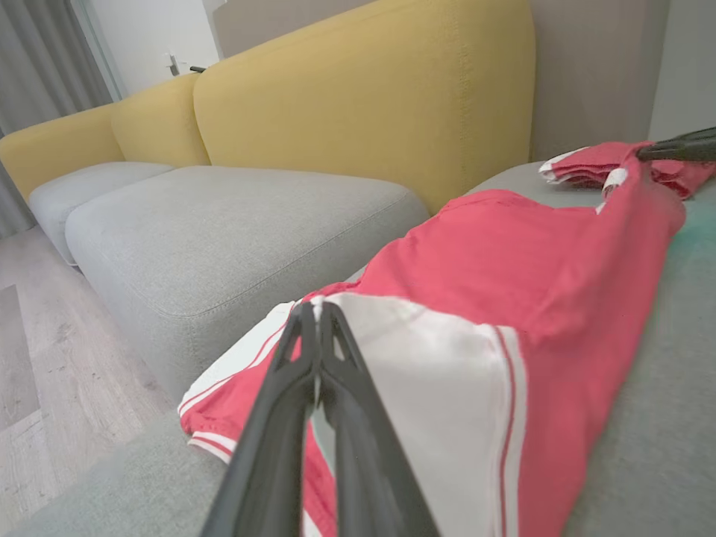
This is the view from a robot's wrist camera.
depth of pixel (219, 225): 64 centimeters
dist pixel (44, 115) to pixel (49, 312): 216 centimeters
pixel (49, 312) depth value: 124 centimeters
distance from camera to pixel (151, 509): 20 centimeters
